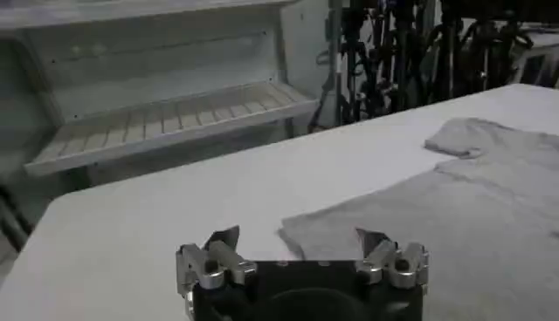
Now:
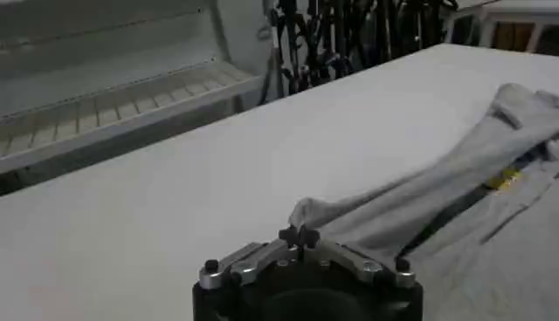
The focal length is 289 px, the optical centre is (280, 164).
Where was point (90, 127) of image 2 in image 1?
[155, 133]
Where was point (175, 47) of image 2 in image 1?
[238, 65]
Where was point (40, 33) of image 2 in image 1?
[126, 46]
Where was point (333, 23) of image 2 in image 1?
[394, 54]
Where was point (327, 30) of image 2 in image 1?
[388, 61]
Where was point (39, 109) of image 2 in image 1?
[113, 112]
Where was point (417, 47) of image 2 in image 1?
[483, 83]
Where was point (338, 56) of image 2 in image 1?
[395, 86]
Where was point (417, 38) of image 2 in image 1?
[482, 75]
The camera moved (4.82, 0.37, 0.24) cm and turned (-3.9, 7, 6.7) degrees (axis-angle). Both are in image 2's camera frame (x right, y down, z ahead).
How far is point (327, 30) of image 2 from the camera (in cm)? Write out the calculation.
In image 1: (388, 61)
Lens distortion: small
With the camera's turn undone = (388, 61) rotated by (3.9, -7, -6.7) degrees = (338, 32)
Disparity in x = 338 − 327 = 11 px
Pixels from centre = 338 − 280 = 58 px
Depth = (focal length × move right − pixels from centre × move ahead) / disparity = (289 × 4.82 − 58 × 0.24) / 11 = (1392.98 − 13.92) / 11 = 1379.06 / 11 = 125.4 cm
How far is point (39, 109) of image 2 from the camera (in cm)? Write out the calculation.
In image 1: (113, 112)
Lens distortion: small
With the camera's turn undone = (113, 112) rotated by (3.9, -7, -6.7) degrees = (53, 110)
Disparity in x = 53 − 39 = 14 px
Pixels from centre = 53 − 280 = -227 px
Depth = (focal length × move right − pixels from centre × move ahead) / disparity = (289 × 4.82 − (-227) × 0.24) / 14 = (1392.98 − (-54.48)) / 14 = 1447.46 / 14 = 103.4 cm
